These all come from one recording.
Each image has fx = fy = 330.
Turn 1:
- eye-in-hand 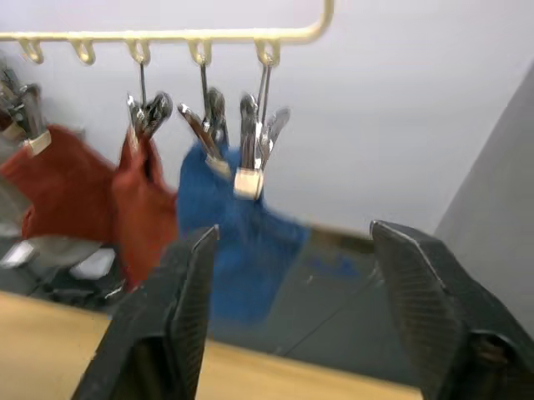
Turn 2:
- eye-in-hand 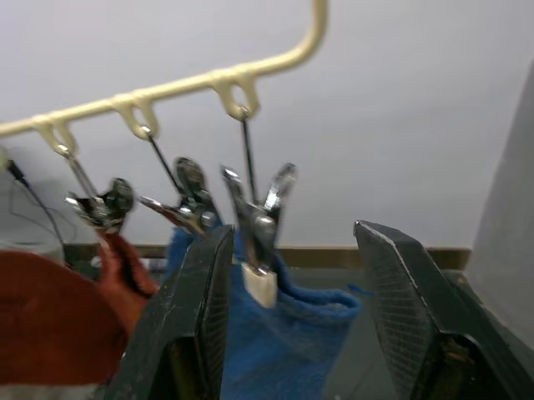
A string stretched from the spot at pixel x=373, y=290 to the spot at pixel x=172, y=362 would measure 60 millimeters.
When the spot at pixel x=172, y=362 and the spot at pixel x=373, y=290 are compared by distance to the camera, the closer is the spot at pixel x=172, y=362.
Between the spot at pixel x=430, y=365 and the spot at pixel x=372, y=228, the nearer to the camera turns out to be the spot at pixel x=430, y=365.
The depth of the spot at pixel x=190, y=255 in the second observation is 81 millimeters.
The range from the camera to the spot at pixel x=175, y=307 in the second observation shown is 66 millimeters.
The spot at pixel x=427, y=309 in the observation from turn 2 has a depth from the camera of 62 millimeters.
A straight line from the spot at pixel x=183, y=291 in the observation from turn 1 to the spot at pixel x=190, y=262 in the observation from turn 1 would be 9 millimeters long.
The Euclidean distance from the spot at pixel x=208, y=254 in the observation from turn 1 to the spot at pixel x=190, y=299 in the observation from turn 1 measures 19 millimeters.
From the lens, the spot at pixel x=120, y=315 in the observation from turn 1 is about 64 millimeters away.
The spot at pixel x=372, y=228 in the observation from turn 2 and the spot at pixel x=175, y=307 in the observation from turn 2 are 62 millimeters apart.
